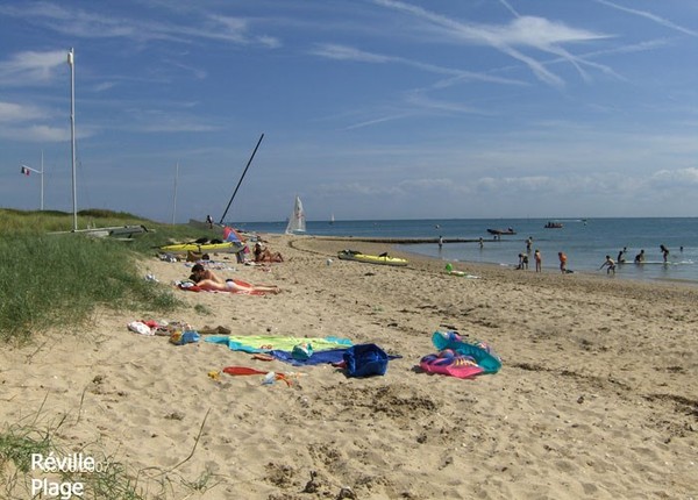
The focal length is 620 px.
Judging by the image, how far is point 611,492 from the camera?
4211mm

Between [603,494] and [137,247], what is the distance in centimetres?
1726

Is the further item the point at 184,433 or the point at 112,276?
the point at 112,276

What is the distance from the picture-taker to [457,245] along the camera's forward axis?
5578 centimetres

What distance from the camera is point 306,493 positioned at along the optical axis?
3801 millimetres

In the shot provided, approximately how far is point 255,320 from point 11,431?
6.04 meters

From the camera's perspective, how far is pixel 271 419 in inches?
203

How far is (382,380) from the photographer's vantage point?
21.4 feet

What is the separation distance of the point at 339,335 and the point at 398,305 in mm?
4404

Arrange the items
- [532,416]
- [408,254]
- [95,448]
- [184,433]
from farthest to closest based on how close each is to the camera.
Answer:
1. [408,254]
2. [532,416]
3. [184,433]
4. [95,448]

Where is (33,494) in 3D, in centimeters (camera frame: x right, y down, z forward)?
(-151, 117, 293)

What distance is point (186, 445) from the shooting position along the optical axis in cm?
427

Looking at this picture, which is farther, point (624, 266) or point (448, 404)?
point (624, 266)

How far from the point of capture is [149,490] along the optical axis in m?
3.38

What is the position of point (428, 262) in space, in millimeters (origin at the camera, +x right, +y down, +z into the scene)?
(4168, 639, 32188)

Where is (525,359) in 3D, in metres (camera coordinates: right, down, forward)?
(2.37, 1.48, 8.29)

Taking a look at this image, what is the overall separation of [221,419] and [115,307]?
146 inches

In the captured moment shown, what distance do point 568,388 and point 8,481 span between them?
557 centimetres

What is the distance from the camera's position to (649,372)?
25.9 feet

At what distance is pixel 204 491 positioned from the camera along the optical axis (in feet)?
11.7

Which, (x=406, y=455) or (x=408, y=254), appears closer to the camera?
(x=406, y=455)

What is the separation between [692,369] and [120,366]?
7116 mm

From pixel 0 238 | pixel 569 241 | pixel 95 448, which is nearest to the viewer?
pixel 95 448
